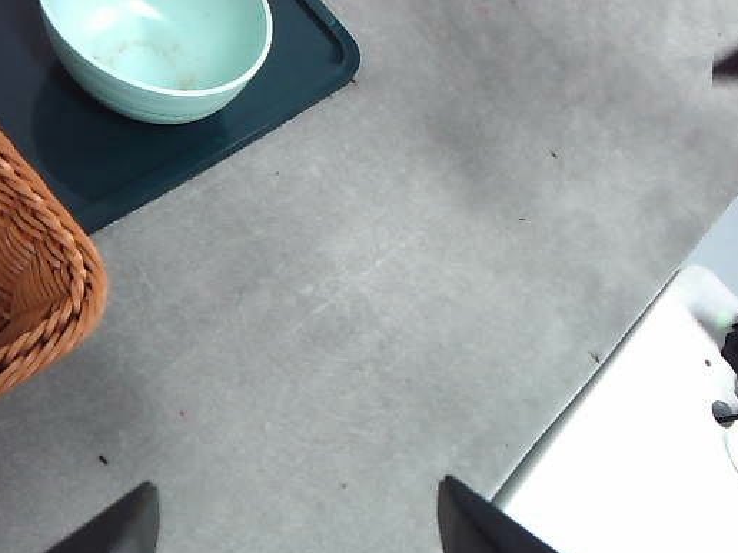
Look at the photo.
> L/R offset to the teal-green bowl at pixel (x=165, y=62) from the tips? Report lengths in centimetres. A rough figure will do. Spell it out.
Left: eight centimetres
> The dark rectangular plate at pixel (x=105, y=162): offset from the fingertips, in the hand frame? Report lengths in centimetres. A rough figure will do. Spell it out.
Left: eleven centimetres, up: four centimetres and forward: twenty-six centimetres
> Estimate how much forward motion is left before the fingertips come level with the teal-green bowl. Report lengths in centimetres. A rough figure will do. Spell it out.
Thirty-two centimetres
